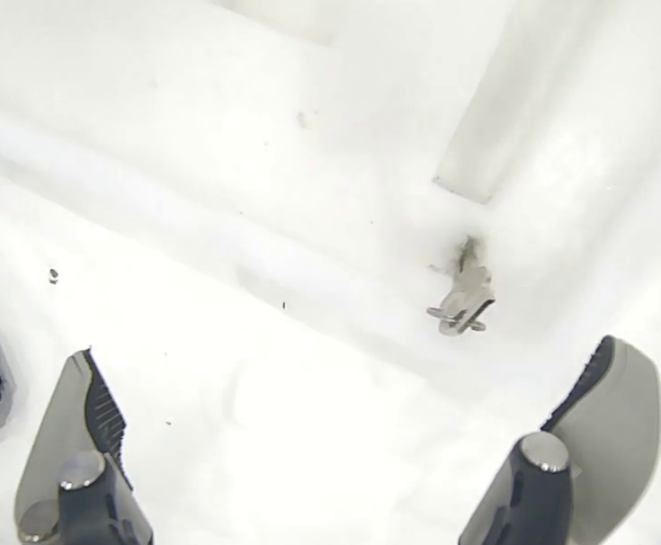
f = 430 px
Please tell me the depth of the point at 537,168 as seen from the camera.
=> 0.140 m, roughly.
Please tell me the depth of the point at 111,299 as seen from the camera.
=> 0.230 m, roughly.
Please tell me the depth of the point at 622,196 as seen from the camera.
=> 0.135 m, roughly.
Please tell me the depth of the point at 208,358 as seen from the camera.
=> 0.227 m, roughly.
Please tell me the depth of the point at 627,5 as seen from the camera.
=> 0.124 m, roughly.
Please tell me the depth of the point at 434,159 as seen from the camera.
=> 0.147 m, roughly.
